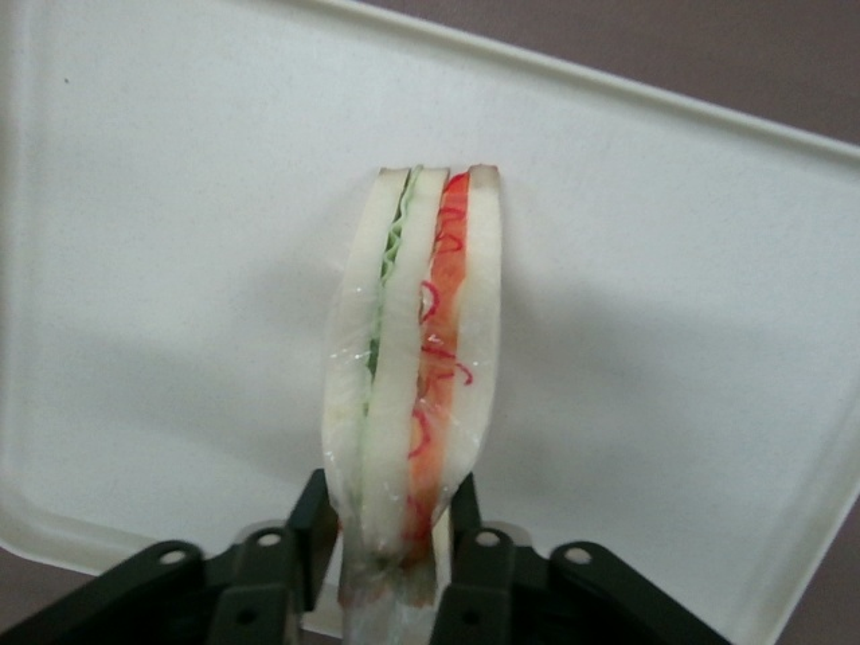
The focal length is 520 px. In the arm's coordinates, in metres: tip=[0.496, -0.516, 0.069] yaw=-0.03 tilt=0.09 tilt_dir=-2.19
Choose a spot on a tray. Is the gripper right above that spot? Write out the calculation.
Tray: pixel (195, 147)
Where the gripper would land: (395, 496)
Error right in the picture ≈ -0.082 m
Error up in the picture ≈ 0.113 m
Picture right, in the arm's axes = (cos(yaw), sin(yaw)) = (cos(-0.03), sin(-0.03)) = (1.000, -0.030)
Picture up, in the arm's axes = (-sin(yaw), cos(yaw)) = (0.030, 1.000)
Move = error right · picture right + error up · picture up = -0.082 · (1.000, -0.030) + 0.113 · (0.030, 1.000) = (-0.079, 0.115) m
Goal = tip + move = (0.496, -0.516) + (-0.079, 0.115) = (0.417, -0.401) m
Distance to move = √((-0.079)² + 0.115²) = 0.140 m
Lined up (within 0.02 m)? 0.140 ≥ 0.02, so no
